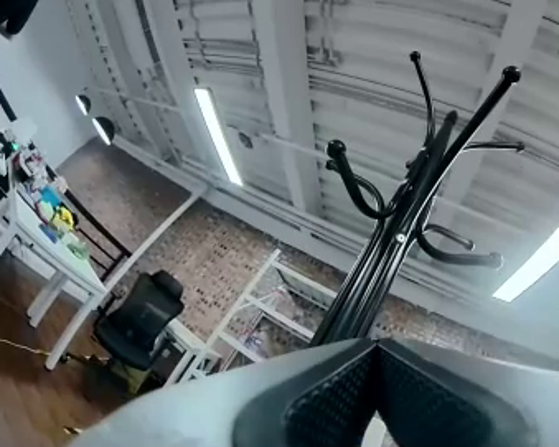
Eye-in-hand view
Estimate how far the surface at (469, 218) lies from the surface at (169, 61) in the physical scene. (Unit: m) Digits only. 3.89
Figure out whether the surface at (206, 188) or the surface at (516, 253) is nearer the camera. surface at (516, 253)
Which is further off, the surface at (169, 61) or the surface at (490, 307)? surface at (169, 61)
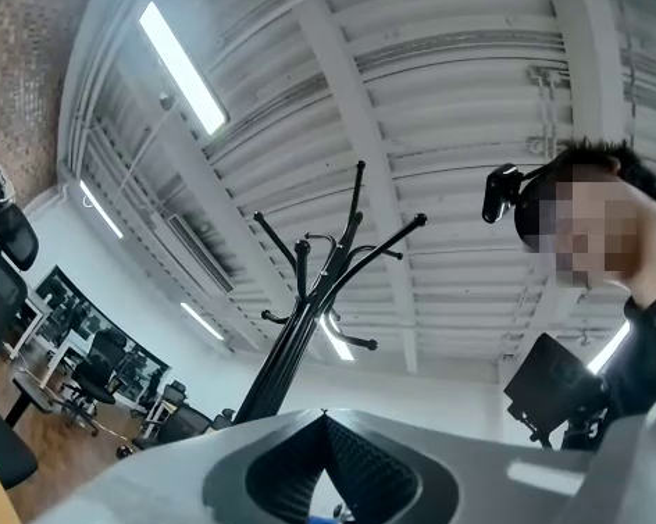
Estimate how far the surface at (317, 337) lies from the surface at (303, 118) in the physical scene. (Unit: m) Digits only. 3.15
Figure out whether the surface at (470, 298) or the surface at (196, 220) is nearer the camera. surface at (470, 298)
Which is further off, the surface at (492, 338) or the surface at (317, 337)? surface at (317, 337)
